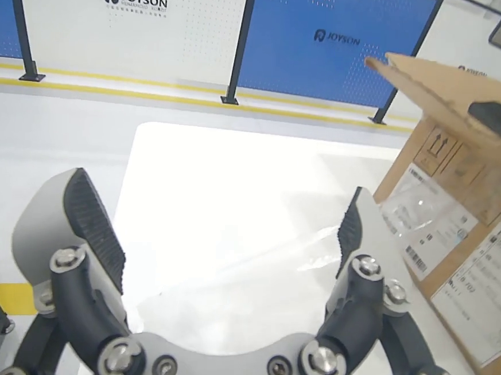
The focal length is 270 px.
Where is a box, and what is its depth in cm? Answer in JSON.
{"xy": [484, 215], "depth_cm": 23.2}
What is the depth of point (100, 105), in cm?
185.1
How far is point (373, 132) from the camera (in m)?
2.328
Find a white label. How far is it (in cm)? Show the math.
Pixel: (428, 223)
Endpoints: (392, 193), (450, 251)
Span in pixels = √((450 − 392)² + (251 − 193)²) = 82 px
True span ≈ 9.4 cm
Distance from the camera = focal length × true span / span in pixels = 270 × 9.4 / 82 = 31.0 cm
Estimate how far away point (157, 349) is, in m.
0.060
